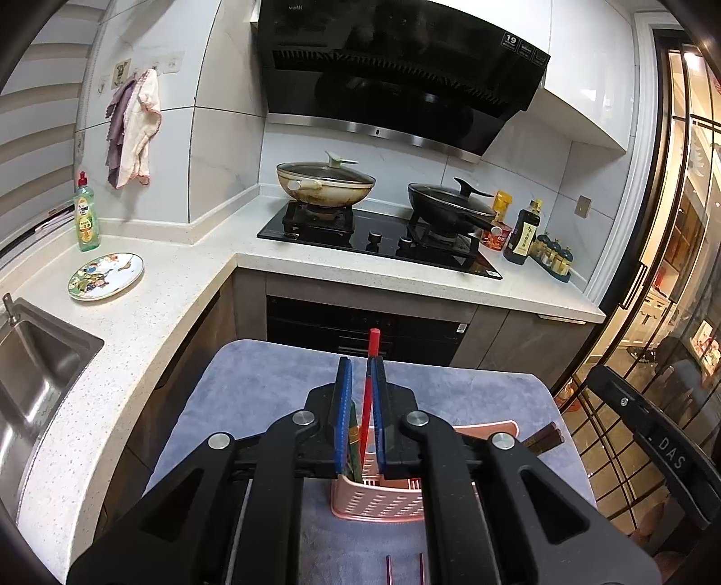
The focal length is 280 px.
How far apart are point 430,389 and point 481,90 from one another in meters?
0.88

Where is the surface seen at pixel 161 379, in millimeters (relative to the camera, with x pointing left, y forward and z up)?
(314, 336, -137)

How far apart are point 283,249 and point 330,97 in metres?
0.62

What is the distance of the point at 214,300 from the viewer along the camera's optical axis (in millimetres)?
549

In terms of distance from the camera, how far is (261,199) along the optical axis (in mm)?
1074

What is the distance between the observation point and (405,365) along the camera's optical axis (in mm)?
510

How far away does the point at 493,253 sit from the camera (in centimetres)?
105.9

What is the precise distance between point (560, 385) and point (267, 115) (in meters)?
1.79

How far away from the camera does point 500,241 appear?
107.7cm

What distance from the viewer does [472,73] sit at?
0.60m

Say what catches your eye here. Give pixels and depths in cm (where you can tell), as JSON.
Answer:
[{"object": "counter", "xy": [149, 315], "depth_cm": 38.0}, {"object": "grey-blue cloth", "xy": [253, 396], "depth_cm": 39.0}, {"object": "green soap bottle", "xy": [87, 216]}, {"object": "patterned plate", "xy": [106, 276]}, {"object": "pink perforated utensil basket", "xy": [383, 500], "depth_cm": 20.2}, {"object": "red chopstick", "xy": [373, 344], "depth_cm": 21.1}]

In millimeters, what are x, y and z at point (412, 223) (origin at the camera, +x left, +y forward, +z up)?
(-198, 1051, 269)

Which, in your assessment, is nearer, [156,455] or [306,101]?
[156,455]

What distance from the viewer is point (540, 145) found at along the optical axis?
1008 millimetres

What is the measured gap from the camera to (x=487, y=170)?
3.586 ft

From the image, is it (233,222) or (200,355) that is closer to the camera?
(200,355)

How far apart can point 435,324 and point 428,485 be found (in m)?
0.77

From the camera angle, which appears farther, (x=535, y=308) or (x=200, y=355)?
(x=535, y=308)
